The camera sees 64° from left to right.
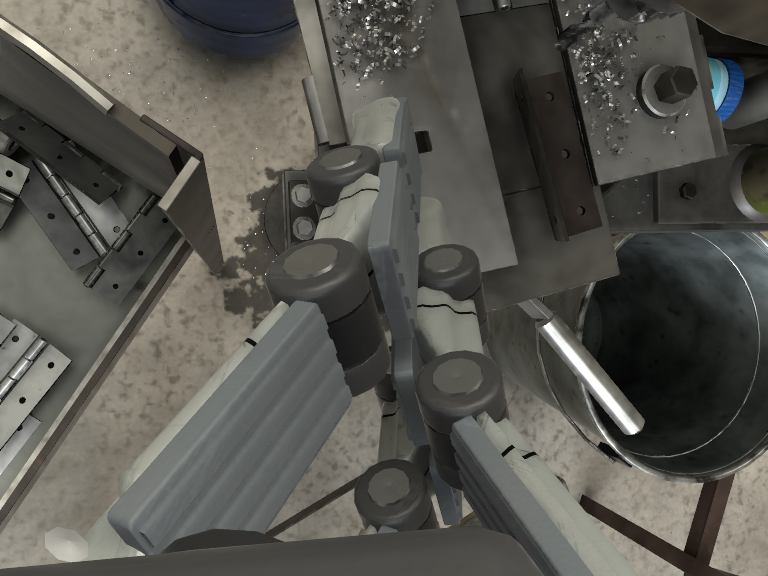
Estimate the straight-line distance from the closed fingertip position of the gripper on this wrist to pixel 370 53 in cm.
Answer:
13.5

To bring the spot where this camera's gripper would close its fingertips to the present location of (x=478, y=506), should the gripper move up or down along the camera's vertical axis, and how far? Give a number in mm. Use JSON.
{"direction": "down", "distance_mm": 42}

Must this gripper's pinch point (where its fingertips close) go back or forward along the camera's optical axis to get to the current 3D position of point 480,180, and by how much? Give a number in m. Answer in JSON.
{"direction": "forward", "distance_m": 0.114}

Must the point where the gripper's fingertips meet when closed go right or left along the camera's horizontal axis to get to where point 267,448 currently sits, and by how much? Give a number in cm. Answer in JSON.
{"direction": "left", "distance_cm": 2.3}

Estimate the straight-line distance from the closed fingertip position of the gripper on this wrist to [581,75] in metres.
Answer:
0.177

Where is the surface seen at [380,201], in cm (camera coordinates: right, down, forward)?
(-0.1, -1.5, 10.3)

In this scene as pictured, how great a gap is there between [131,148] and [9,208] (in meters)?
0.164

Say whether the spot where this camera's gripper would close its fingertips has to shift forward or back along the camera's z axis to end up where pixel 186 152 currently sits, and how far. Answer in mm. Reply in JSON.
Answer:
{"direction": "forward", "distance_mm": 82}

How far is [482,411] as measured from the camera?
0.097 metres

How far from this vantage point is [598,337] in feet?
3.844

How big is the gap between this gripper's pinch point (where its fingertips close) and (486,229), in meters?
0.122

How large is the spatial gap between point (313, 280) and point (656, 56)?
0.897 ft

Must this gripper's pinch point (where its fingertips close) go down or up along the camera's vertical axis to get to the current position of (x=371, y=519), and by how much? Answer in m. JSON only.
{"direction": "down", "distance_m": 0.051}

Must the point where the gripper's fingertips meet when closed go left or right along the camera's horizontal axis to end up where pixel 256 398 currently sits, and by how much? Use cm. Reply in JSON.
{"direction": "left", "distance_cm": 2.3}

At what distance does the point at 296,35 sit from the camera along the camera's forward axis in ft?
3.294

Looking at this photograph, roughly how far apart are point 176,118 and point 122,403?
1.550 ft

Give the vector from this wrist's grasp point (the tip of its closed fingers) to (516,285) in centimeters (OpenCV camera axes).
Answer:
(5.3, 0.5, 12.6)

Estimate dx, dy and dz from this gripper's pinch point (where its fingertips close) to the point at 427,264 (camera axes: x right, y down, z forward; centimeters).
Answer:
(0.1, 0.2, -2.3)

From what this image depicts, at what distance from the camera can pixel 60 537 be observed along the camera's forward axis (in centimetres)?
3.1

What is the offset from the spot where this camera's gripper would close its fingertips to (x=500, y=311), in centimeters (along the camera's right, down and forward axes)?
(19.5, 4.8, 91.3)
